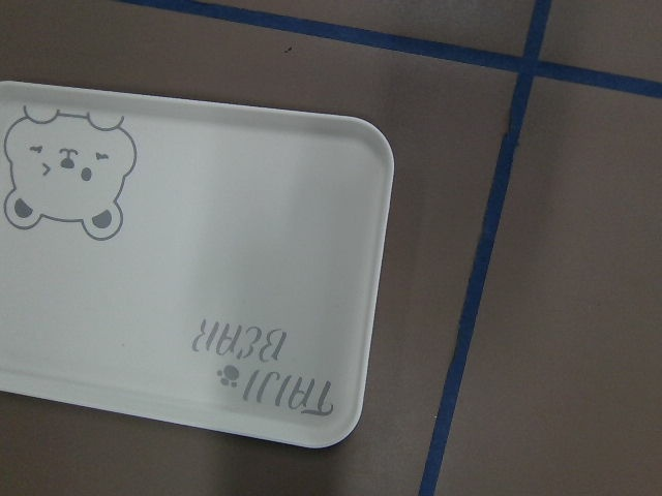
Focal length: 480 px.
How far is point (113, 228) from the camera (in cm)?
34.3
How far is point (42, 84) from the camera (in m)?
0.348
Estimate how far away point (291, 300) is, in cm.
33.1
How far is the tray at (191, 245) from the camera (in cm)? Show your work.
Physical span ~ 22.4 cm
Opposite edges: (165, 420), (199, 101)
Apparent span = sqrt((199 - 165)**2 + (420 - 101)**2) = 321 px
Distance from the camera = focal length * physical span / apparent span = 480 * 22.4 / 321 = 33.5 cm
